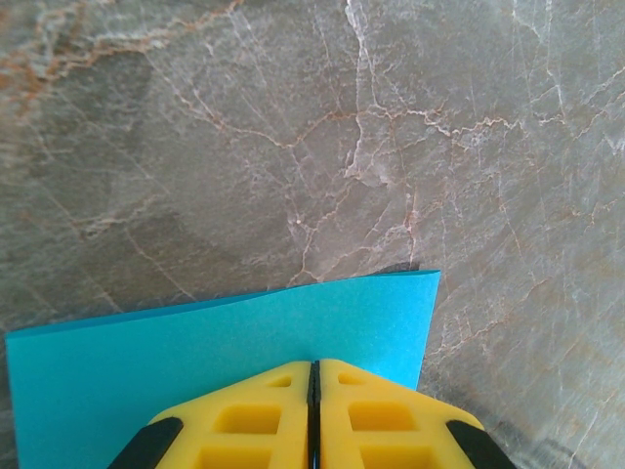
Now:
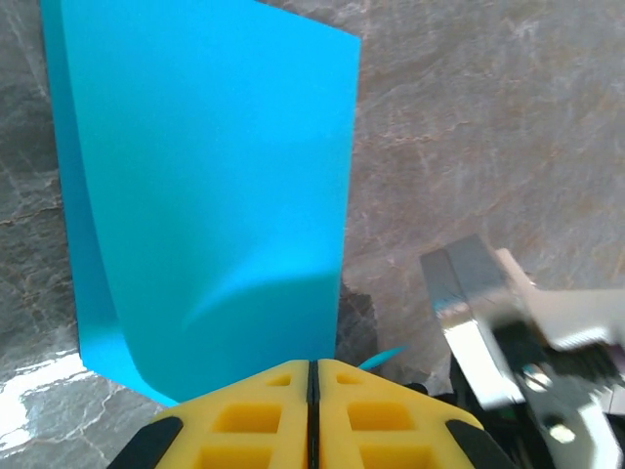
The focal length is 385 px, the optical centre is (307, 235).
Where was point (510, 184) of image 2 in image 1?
[593, 315]
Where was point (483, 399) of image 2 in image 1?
out of view
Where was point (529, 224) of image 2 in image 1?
[614, 342]
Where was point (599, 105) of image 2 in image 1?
out of view
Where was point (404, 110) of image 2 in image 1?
[463, 311]
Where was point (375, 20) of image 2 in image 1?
[426, 230]
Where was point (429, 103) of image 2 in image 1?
[496, 286]
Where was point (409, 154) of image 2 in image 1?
[468, 354]
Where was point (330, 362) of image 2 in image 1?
on the gripper
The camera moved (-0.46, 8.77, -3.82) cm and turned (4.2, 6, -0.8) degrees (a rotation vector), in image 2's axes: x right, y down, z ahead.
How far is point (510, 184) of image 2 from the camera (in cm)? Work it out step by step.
Same point in image 1: (593, 315)
Lens distortion: small
With the camera's turn undone = (593, 315) rotated by (-4.2, -6, 0.8) degrees = (538, 342)
Parallax in y = 342 - 184 = 158 px
Pixels from centre = 342 - 235 = 107 px
Depth = (focal length * move down - pixels from centre * move ahead) / parallax = (385 * 8.77 - 107 * (-3.82)) / 158 = (3376.45 - (-408.74)) / 158 = 3785.19 / 158 = 24.0 cm
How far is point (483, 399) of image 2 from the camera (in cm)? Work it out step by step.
Same point in image 1: out of view, so can't triangulate
Estimated depth: about 10.7 cm
